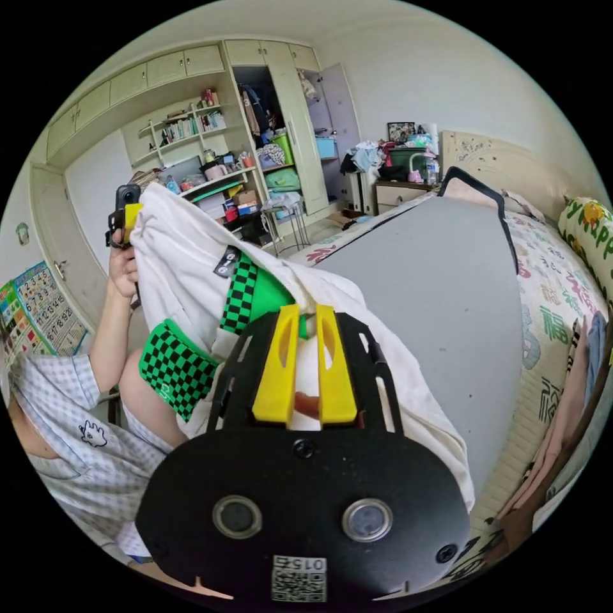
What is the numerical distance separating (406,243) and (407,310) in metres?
0.26

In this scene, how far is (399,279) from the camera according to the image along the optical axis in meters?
0.32

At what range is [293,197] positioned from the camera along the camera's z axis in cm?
119.9

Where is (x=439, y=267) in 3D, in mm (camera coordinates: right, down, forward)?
(286, -85, 320)

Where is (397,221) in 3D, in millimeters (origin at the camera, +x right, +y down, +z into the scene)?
(344, -324, 591)

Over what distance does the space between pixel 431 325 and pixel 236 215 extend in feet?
7.79

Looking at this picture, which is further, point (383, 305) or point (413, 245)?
point (413, 245)

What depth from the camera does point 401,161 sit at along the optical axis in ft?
4.14

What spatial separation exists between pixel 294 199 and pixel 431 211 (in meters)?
0.94

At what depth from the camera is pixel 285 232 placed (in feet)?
7.19

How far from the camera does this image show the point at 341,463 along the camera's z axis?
3.9 centimetres

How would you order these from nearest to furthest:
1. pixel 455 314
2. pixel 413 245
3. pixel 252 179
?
pixel 455 314 < pixel 413 245 < pixel 252 179

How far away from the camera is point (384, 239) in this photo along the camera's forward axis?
0.45 metres

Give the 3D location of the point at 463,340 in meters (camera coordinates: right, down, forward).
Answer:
(0.220, 0.046, 0.191)

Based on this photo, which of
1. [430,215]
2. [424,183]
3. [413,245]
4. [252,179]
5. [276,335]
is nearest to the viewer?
[276,335]

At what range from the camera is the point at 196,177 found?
142.1 cm

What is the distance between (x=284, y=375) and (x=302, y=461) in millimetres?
37

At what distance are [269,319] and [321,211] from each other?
2.60 metres

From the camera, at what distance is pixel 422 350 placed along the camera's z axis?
0.20 metres

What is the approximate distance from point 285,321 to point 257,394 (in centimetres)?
4.7

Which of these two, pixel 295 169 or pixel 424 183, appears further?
pixel 295 169

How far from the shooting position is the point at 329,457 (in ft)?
0.13

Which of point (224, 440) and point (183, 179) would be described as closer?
point (224, 440)
